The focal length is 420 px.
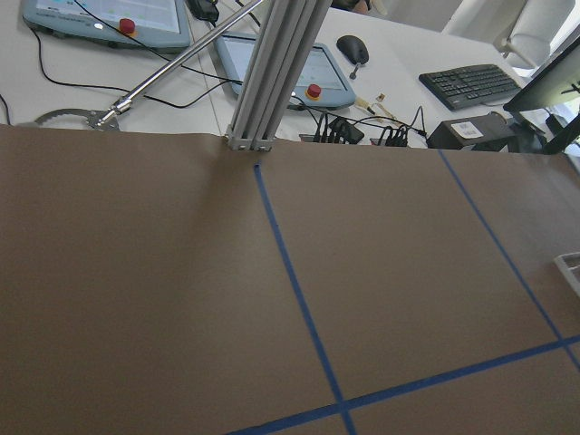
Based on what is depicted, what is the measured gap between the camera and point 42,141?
516mm

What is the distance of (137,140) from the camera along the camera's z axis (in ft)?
1.866

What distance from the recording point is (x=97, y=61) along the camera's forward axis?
78.1cm

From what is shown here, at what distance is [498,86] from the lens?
4.329 feet

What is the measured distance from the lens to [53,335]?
39.7 cm

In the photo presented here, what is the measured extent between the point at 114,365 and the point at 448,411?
1.229 feet

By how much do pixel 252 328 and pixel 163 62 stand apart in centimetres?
60.7

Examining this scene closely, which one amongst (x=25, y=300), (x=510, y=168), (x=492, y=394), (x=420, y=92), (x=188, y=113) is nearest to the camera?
(x=25, y=300)

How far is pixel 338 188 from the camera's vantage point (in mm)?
654

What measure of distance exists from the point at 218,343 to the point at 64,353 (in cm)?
14.6

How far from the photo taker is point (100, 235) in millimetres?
473

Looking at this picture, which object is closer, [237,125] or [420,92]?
[237,125]

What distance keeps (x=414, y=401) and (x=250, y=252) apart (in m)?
0.261

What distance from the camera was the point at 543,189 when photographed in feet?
2.858

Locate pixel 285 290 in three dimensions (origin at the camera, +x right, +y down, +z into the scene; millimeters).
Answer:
(-6, 86, 516)

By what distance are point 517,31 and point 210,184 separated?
2241mm

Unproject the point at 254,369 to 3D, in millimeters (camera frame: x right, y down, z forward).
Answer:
(-38, 158, 446)

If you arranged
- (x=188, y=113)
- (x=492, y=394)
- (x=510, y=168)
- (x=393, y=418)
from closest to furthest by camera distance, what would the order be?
1. (x=393, y=418)
2. (x=492, y=394)
3. (x=188, y=113)
4. (x=510, y=168)

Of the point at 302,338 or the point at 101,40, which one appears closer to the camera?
the point at 302,338

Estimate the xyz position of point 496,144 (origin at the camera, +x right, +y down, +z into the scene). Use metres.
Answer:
(0.505, -0.185, 1.034)

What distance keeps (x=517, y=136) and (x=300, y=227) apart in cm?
82.2

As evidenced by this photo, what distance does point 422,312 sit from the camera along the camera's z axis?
1.873 ft
